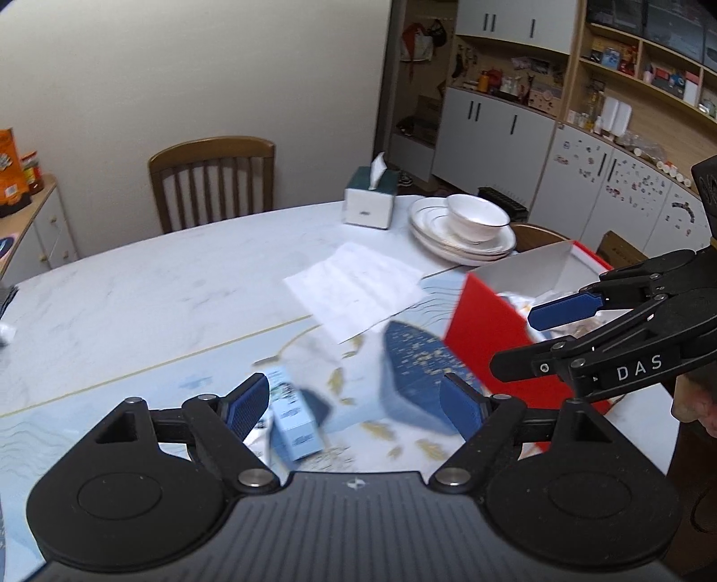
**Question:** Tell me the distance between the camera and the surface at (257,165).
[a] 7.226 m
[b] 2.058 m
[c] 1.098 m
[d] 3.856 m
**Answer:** c

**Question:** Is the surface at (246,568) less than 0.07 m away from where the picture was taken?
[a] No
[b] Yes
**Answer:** b

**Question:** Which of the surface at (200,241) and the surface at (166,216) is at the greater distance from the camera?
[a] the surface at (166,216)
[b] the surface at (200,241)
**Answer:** a

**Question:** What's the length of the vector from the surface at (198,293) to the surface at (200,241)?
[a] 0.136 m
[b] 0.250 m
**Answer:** a

